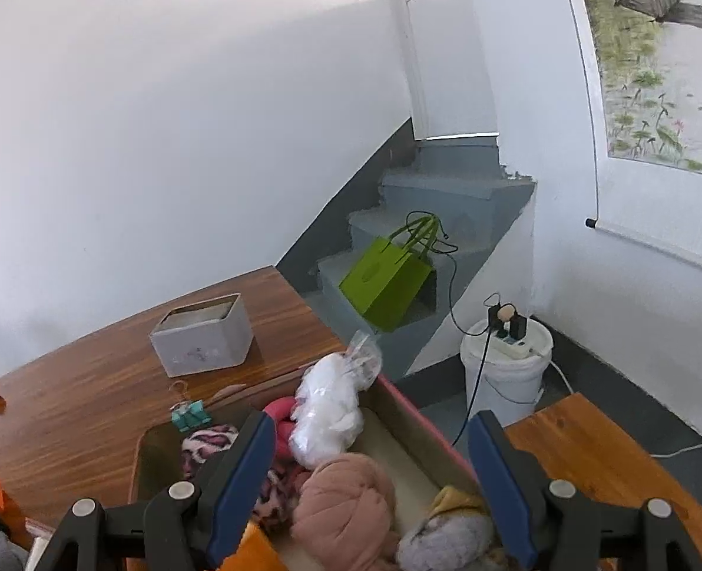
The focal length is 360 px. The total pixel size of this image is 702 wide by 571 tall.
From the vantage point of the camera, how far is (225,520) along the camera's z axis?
0.216 feet

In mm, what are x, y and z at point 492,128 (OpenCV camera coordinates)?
(574, -667, 1326)

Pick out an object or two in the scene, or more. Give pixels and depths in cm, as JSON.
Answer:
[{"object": "pink-sided box", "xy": [414, 411], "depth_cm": 19.4}, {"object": "grey roll", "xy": [449, 550], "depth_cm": 11.9}, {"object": "grey tin", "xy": [202, 343], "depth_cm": 37.9}, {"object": "white bagged puff", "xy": [328, 411], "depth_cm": 21.0}]

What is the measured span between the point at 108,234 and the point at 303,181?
1.06m

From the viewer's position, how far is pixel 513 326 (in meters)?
1.00

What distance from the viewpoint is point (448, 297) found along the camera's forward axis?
1.17 m

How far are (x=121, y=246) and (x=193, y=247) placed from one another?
1.315 feet

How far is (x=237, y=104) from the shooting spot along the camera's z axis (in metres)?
1.57

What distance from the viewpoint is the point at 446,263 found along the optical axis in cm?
112.0

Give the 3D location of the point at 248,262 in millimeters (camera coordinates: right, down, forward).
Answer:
(-536, -127, 1851)

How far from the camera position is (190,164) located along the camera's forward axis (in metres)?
1.59

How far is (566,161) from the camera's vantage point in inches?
36.75

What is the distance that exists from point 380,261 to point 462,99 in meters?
0.92

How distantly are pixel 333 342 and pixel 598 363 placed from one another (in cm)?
102.2

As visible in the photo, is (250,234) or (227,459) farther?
(250,234)

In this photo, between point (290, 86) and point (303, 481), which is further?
point (290, 86)

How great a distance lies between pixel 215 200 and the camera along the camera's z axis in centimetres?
169.3

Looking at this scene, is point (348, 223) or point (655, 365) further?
point (348, 223)
